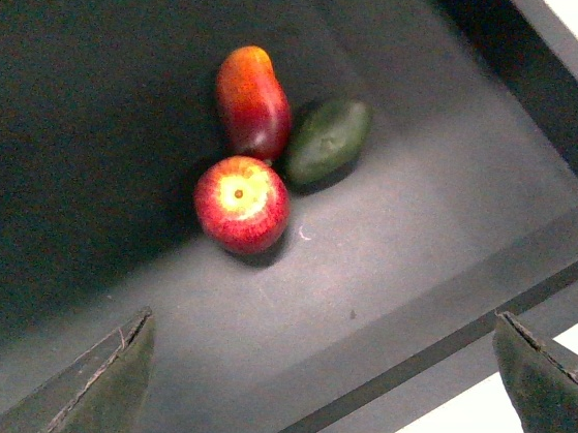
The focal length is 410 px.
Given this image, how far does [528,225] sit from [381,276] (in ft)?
0.430

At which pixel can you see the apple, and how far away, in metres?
(242,203), 0.304 metres

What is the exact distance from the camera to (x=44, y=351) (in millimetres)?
328

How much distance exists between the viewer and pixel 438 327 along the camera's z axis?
1.021 feet

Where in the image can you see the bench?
(83, 135)

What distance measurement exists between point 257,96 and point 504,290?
0.835 ft

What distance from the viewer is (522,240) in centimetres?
33.4

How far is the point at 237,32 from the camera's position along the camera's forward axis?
0.428 meters

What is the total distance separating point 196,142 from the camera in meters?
0.385

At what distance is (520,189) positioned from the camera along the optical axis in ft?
1.152

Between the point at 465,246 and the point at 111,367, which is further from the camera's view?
the point at 465,246

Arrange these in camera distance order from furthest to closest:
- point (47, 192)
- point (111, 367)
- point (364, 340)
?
point (47, 192) → point (364, 340) → point (111, 367)

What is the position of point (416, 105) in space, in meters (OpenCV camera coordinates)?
(0.120, -0.104, 0.391)

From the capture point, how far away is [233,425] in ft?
0.970

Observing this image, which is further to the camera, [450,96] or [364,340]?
[450,96]

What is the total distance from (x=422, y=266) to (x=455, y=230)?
0.140 ft

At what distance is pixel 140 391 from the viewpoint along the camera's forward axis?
8.8 cm

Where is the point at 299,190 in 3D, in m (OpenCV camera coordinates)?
(0.009, -0.022, 0.361)

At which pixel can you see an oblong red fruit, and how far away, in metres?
[252,103], 0.350 metres

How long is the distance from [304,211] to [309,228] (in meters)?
0.016
